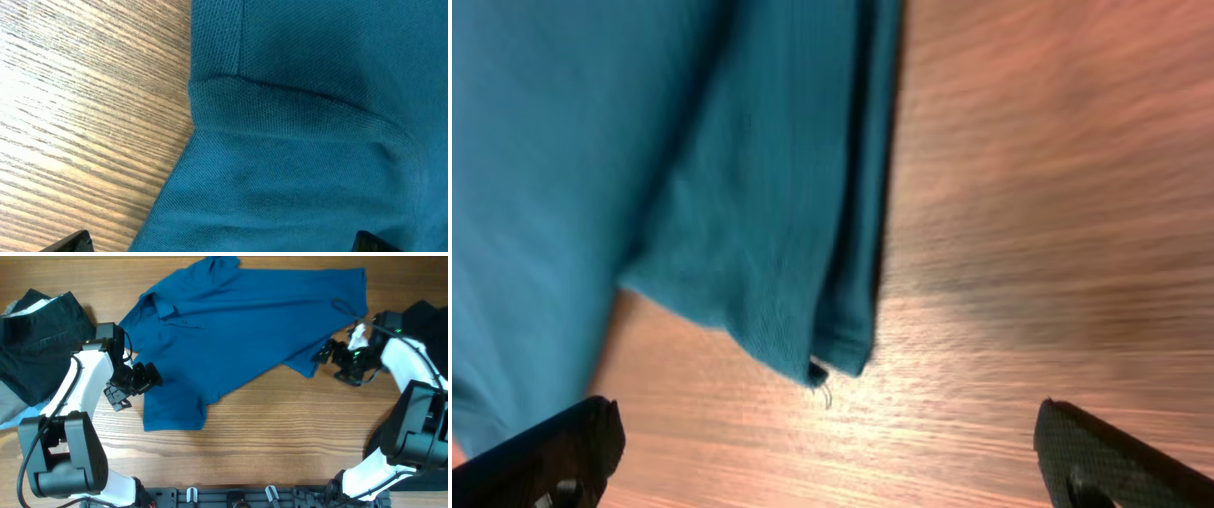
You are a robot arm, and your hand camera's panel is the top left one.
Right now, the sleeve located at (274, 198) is 7 centimetres from the gripper tips.
